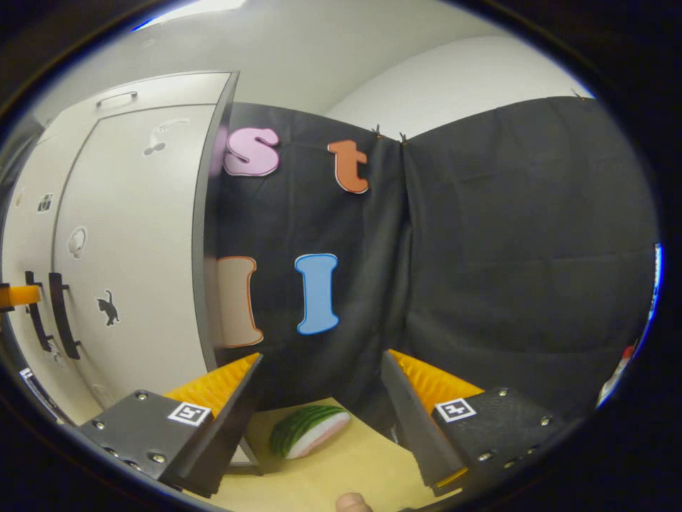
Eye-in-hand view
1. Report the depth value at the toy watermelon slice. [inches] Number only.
19.2
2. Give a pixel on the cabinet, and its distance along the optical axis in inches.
column 136, row 234, 8.3 inches
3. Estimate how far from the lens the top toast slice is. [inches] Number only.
Top toast slice not found.
